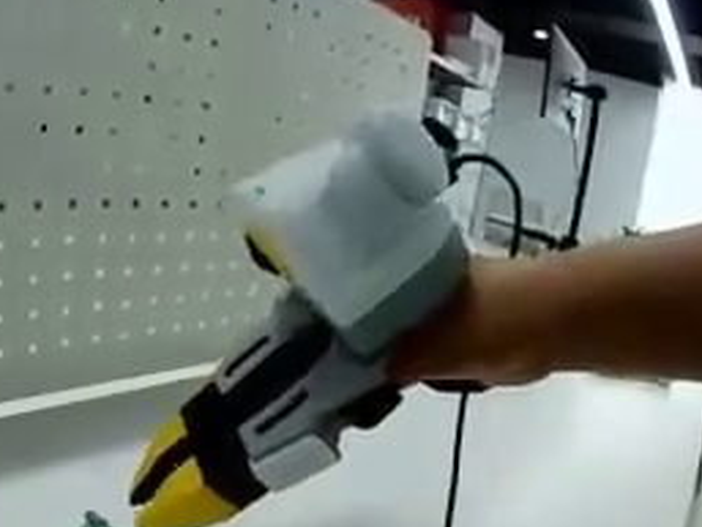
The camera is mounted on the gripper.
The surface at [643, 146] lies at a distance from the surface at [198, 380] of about 585 centimetres.
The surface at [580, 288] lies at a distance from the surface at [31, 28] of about 33 centimetres.
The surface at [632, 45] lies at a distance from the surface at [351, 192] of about 590 centimetres.
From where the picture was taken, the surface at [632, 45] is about 488 centimetres away.
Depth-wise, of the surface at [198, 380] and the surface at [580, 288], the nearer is the surface at [580, 288].
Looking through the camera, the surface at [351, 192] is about 19 centimetres away.
